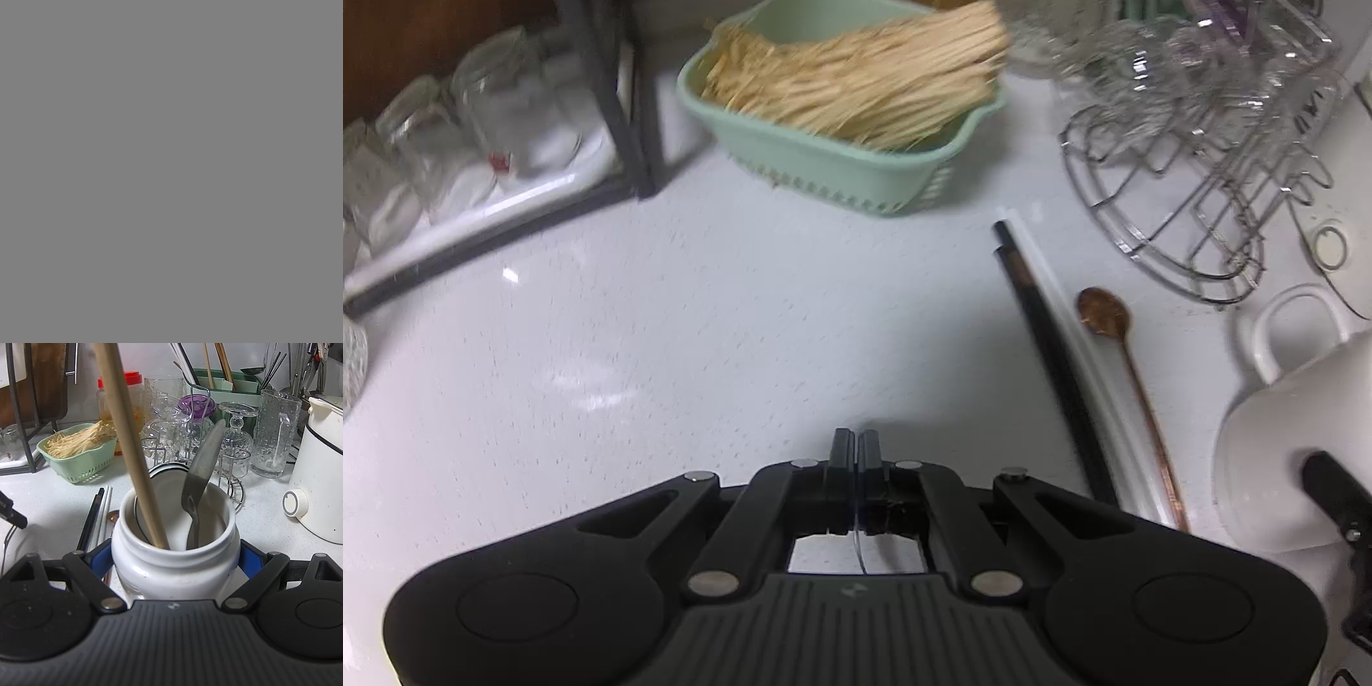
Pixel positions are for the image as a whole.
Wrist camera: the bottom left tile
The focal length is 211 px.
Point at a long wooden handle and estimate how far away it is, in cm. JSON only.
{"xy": [128, 429], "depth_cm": 5.9}
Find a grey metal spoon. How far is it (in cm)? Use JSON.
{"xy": [203, 475], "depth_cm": 9.5}
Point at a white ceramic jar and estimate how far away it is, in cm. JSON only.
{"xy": [174, 566], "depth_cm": 8.5}
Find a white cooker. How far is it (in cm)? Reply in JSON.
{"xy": [342, 486], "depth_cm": 19.5}
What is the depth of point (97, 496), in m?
0.31
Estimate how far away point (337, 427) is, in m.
0.18
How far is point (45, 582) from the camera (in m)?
0.06
